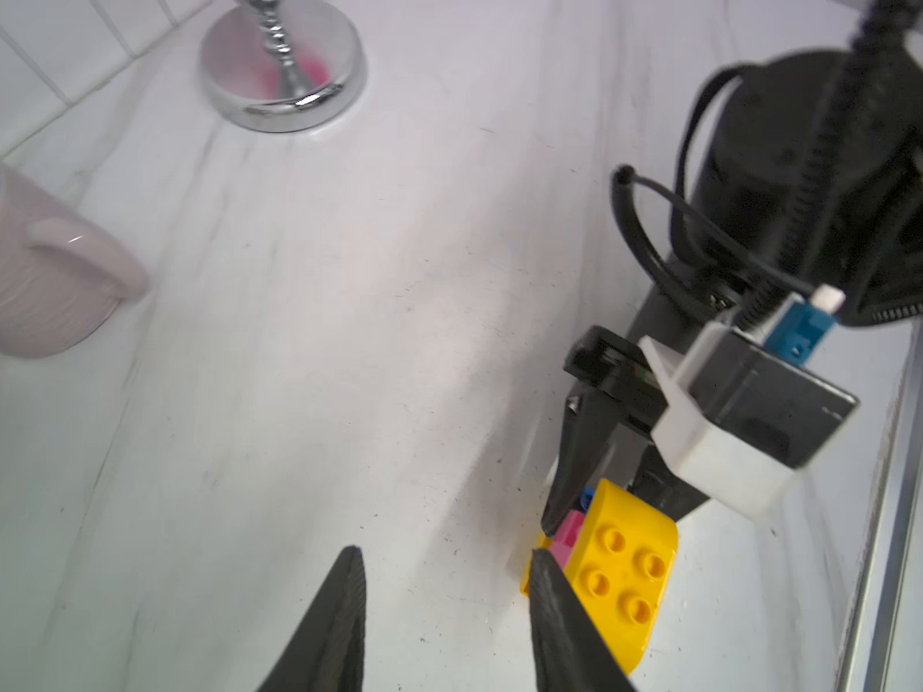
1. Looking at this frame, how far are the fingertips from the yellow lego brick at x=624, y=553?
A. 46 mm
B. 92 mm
B
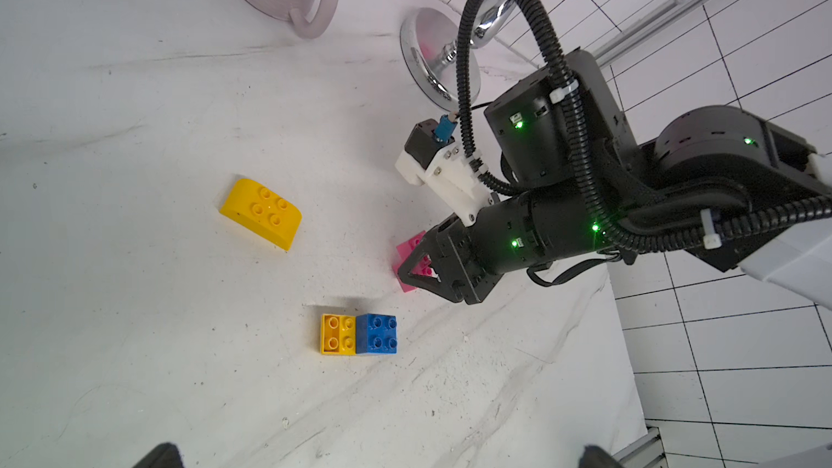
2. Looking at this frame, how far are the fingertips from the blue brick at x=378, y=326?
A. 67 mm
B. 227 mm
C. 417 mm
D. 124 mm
B
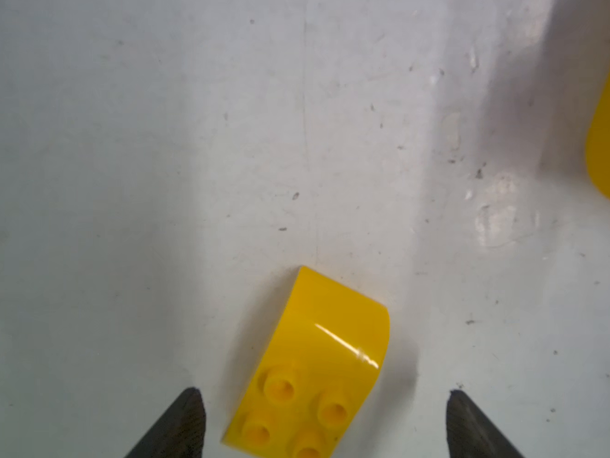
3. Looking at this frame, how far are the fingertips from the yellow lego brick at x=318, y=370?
23 mm
